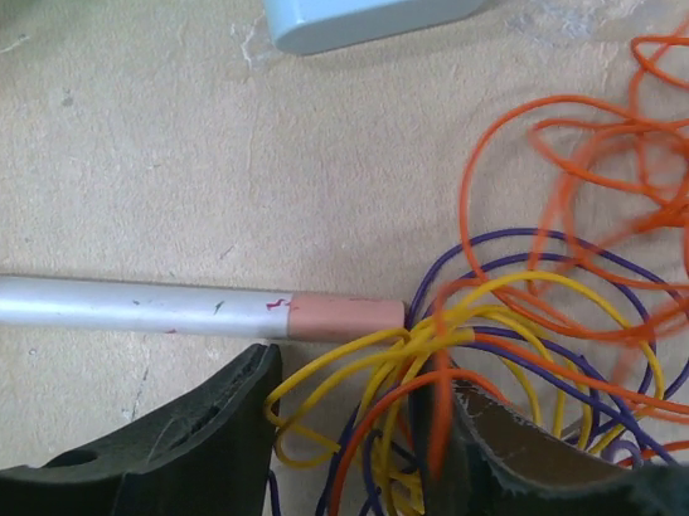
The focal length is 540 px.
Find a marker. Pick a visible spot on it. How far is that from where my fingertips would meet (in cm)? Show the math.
Where the fingertips would meet: pixel (346, 356), depth ~ 14.8 cm
Marker: pixel (4, 300), depth ~ 14.8 cm
Forward = object depth - fingertip depth = 14.8 - 14.8 = 0.0 cm
Right of the fingertips ~ -9.5 cm
Down from the fingertips ~ -1.5 cm
Straight-line distance = sqrt(forward**2 + right**2 + down**2) = sqrt(0.0**2 + (-9.5)**2 + (-1.5)**2) = 9.6 cm
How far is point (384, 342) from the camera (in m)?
0.148
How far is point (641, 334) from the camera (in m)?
0.152
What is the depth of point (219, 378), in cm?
11.2
